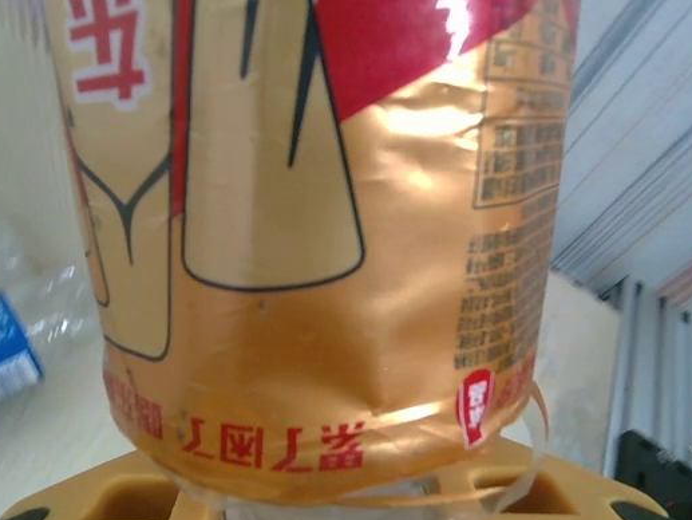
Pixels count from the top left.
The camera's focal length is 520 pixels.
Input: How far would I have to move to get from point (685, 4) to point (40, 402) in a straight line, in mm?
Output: 579 mm
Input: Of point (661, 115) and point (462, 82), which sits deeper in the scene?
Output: Point (661, 115)
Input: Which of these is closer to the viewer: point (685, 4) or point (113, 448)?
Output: Point (113, 448)
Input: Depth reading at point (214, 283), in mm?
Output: 52 mm
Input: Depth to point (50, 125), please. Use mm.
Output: 233 mm
